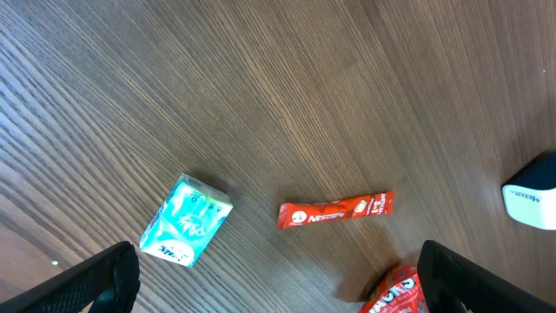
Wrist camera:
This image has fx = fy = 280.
Need the left-right offset of the packet located at column 300, row 214 wrt the fingertips. Answer in a sentence.
The lateral offset of the packet located at column 300, row 214 from the gripper fingertips is 2.3 centimeters right.
Tell me whether the jaws would still fall short of the packet located at column 300, row 214 once pushed 12 centimeters along their axis.
yes
